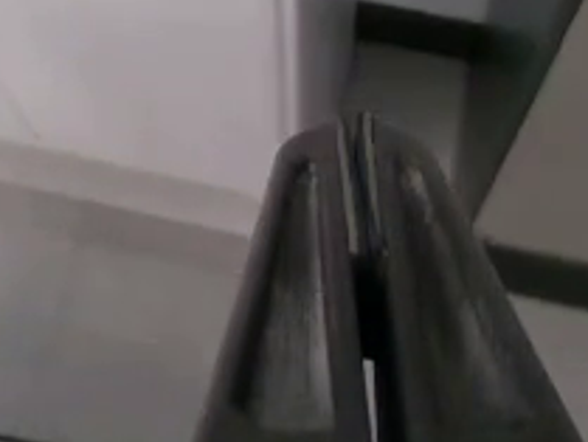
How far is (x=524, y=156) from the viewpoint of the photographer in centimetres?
89.8

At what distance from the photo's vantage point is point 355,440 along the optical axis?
3.28 inches

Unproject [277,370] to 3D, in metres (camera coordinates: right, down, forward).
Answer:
(-0.002, 0.014, 0.091)

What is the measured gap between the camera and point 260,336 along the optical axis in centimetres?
9.4

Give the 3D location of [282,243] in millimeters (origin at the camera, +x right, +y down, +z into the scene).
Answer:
(-1, 3, 107)

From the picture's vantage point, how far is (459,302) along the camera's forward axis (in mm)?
99

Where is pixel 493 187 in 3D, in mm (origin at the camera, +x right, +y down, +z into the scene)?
(211, -37, 984)

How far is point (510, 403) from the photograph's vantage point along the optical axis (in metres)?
0.087

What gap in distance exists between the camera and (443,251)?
10.6 cm

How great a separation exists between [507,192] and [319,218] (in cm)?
90.7

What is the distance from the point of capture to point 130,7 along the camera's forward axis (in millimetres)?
761

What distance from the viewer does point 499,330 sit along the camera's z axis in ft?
0.311

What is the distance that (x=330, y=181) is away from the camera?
4.57 inches
